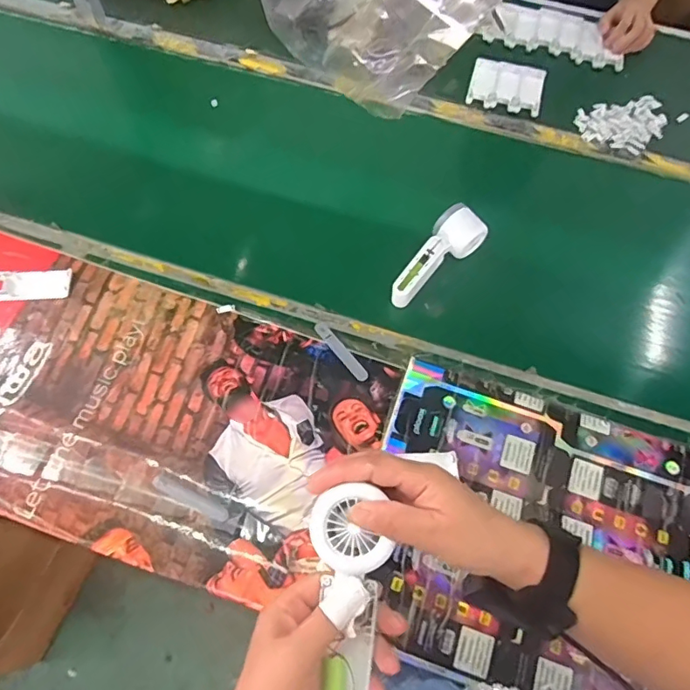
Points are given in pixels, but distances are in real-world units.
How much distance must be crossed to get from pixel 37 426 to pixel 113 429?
0.297ft

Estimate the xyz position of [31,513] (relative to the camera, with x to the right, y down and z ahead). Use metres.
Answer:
(-0.345, 0.185, 0.560)

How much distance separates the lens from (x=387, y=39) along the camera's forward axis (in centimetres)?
22.0

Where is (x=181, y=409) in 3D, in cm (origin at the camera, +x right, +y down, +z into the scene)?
(-19.7, 7.7, 61.5)

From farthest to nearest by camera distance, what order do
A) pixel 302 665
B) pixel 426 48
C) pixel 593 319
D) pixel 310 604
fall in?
pixel 593 319
pixel 310 604
pixel 302 665
pixel 426 48

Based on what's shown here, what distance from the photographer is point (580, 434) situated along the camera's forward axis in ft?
1.991

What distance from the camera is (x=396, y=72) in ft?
0.759

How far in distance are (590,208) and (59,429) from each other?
0.842 m

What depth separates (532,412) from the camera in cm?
61.7

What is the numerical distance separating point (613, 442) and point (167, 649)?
105.4 cm

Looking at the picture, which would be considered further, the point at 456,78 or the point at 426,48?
the point at 456,78

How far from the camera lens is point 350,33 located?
0.223 meters

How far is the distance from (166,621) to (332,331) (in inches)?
35.14

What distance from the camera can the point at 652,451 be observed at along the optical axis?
0.597 meters

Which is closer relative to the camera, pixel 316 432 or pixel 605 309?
pixel 316 432

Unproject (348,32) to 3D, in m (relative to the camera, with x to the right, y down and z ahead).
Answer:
(0.001, -0.134, 0.223)

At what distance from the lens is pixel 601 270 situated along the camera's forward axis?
892mm

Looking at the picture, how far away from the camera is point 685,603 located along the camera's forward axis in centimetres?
31.6

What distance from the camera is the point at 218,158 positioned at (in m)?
1.203

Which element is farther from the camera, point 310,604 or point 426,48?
point 310,604

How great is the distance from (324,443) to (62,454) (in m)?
0.303

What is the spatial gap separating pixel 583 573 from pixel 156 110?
1.194m

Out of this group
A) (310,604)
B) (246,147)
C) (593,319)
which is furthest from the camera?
(246,147)
